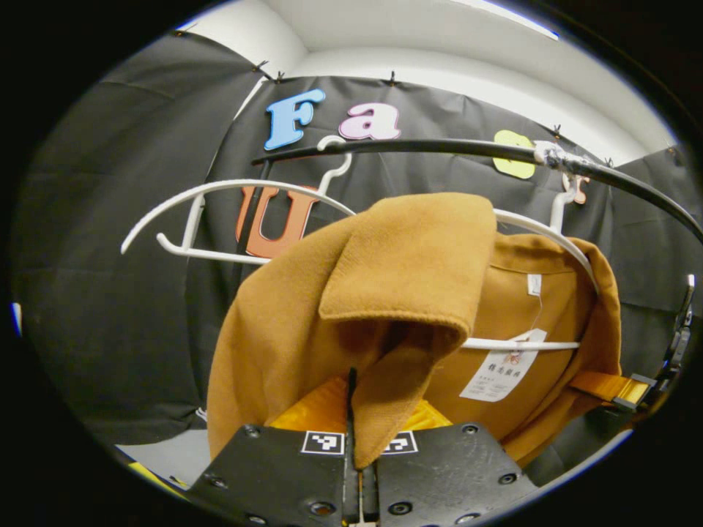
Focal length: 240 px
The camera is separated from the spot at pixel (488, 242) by 3.4 inches.
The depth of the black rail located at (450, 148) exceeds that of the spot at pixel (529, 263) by 1.2 inches.
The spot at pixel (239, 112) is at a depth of 27.5 inches.
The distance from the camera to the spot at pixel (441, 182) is 24.5 inches.
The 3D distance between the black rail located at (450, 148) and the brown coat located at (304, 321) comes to 7.3 inches.
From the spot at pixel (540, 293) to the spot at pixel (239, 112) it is 44.8 inches.
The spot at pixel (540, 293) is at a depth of 4.9 inches.
